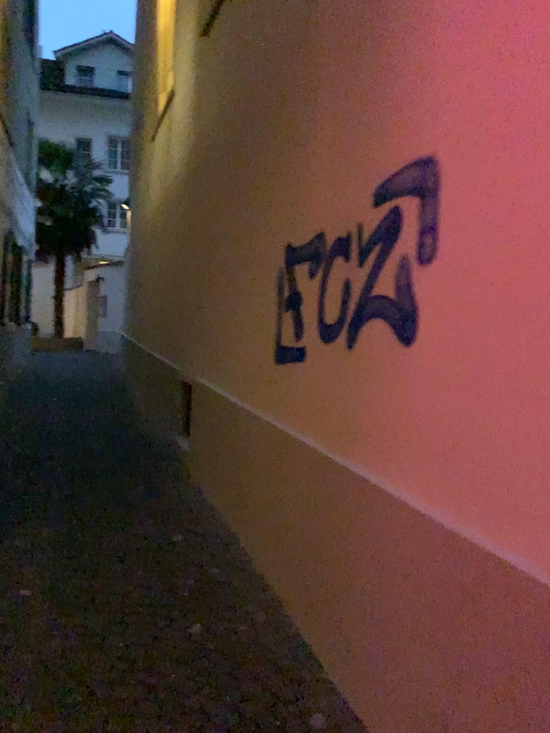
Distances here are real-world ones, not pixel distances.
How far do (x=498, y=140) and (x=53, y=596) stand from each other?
2.63m

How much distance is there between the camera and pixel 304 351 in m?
2.82

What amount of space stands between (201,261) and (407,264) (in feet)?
10.3

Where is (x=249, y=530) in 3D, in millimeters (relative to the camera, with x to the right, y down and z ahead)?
(-133, 870, 3434)

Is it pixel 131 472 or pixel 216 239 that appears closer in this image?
pixel 216 239

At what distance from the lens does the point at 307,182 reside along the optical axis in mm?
2860

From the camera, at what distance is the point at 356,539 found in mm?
2192

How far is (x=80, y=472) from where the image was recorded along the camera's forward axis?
15.9 ft

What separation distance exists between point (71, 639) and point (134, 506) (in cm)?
163

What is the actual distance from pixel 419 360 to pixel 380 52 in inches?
43.4

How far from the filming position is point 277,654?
2.48 m

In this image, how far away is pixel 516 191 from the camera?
148 centimetres

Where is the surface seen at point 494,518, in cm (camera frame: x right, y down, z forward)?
(52, 36, 152)

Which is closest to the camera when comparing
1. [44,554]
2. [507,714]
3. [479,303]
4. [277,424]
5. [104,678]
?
[507,714]

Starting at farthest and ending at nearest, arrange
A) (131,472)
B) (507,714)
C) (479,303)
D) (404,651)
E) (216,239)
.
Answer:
(131,472) > (216,239) > (404,651) > (479,303) > (507,714)

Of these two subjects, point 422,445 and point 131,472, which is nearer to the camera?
point 422,445

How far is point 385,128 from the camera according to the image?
84.0 inches

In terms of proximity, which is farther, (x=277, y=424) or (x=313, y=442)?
(x=277, y=424)

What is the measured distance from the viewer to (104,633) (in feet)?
8.65

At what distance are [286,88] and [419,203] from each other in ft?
5.16

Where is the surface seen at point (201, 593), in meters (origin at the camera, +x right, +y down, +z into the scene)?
(-0.34, 1.04, 2.97)

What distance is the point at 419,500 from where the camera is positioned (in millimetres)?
1866

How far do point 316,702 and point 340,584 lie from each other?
39 centimetres
